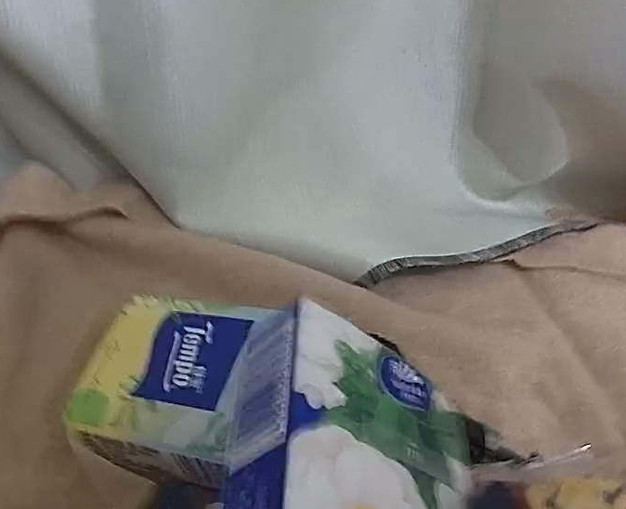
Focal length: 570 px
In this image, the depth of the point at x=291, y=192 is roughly 10 in.
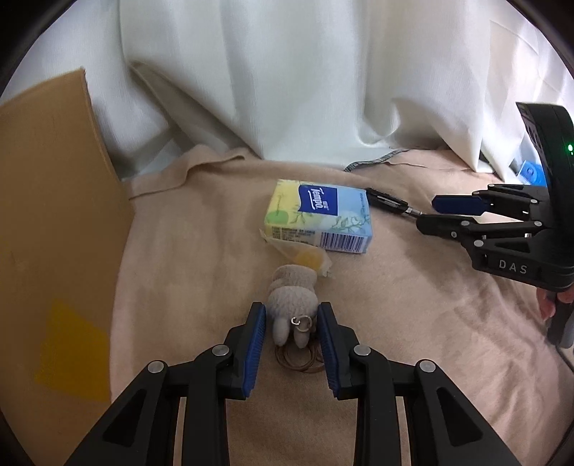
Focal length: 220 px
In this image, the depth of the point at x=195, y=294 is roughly 5 in.
